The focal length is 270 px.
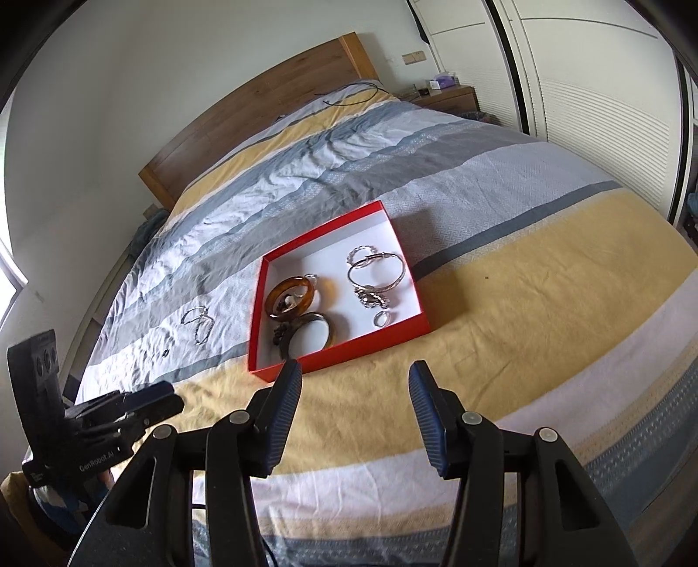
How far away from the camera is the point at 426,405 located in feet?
0.287

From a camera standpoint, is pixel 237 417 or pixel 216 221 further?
pixel 216 221

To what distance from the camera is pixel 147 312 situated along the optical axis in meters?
0.653

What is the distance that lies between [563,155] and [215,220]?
101.4 centimetres

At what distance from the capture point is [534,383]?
0.577ft

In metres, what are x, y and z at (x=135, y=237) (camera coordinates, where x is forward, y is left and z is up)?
(1.629, 1.810, 0.496)

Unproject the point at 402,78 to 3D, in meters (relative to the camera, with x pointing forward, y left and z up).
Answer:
(1.412, -0.337, 1.544)

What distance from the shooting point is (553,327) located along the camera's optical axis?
0.193 metres

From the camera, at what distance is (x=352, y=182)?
51.8 centimetres

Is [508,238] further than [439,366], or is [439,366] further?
[508,238]

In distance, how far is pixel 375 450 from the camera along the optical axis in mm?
201

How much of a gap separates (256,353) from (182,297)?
15.42 inches

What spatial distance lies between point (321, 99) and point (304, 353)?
1559 mm

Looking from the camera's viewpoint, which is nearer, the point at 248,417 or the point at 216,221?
the point at 248,417

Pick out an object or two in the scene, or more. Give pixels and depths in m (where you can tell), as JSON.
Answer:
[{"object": "silver bracelet", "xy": [376, 271]}, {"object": "nightstand", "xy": [449, 94], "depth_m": 1.218}, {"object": "dark metal bangle", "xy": [312, 335]}, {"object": "silver chain", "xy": [200, 323]}, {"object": "small ring", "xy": [381, 319]}, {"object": "amber bangle", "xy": [291, 297]}]

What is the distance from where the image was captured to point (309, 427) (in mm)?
240

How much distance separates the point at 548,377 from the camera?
0.563 ft

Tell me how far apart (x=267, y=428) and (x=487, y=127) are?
2.229 ft
